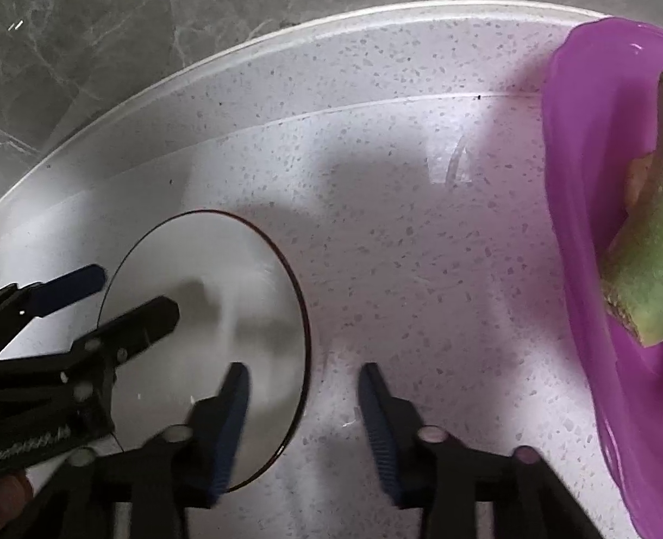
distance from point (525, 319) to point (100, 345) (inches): 7.1
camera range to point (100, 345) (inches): 3.7
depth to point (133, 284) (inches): 5.3
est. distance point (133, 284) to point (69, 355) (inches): 2.3
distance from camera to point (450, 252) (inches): 6.2
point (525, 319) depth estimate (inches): 5.5
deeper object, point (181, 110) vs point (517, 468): point (181, 110)
